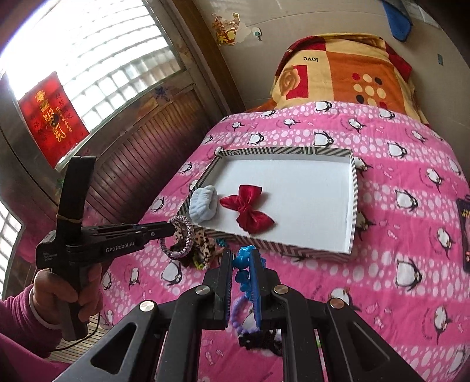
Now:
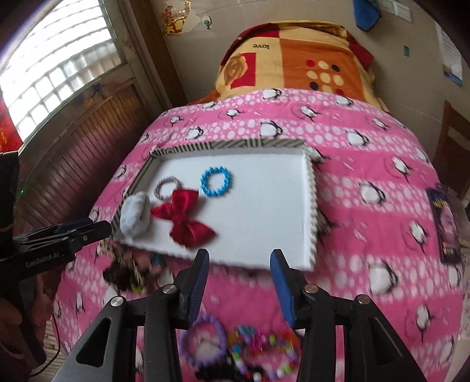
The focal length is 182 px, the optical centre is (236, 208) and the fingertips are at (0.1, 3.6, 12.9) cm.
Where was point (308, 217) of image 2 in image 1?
[351, 215]
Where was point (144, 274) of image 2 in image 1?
[212, 250]
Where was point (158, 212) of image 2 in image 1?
[225, 202]
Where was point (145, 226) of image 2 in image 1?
[213, 213]
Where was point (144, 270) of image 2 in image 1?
[212, 247]
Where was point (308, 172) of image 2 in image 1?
[353, 178]
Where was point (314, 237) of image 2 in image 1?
[354, 231]
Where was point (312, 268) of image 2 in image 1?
[349, 257]
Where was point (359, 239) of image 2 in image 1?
[391, 238]
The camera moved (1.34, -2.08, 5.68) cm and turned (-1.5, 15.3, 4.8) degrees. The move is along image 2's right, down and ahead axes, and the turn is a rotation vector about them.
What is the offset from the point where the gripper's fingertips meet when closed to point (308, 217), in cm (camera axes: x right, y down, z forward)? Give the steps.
Same point in image 1: (351, 215)
Lens distortion: too large to triangulate
Estimated depth ~ 23.3 cm
Right of the camera ~ 9.8 cm
Down from the camera ~ 1.2 cm
From the fingertips = (right, down, depth) - fingertips = (9.8, 1.2, 23.3) - (0.1, 3.6, 12.9) = (9.7, -2.4, 10.4) cm
If I closed now, would that point be between the fingertips? no
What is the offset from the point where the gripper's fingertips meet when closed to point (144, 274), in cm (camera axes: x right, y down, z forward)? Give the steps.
Same point in image 1: (212, 250)
Lens distortion: too large to triangulate
Estimated depth ~ 20.6 cm
Right of the camera ~ -12.2 cm
Down from the camera ~ 8.7 cm
From the fingertips = (right, down, depth) - fingertips = (-12.2, 8.7, 20.6) - (0.1, 3.6, 12.9) = (-12.3, 5.1, 7.7) cm
If I closed now, would that point be between the fingertips? no
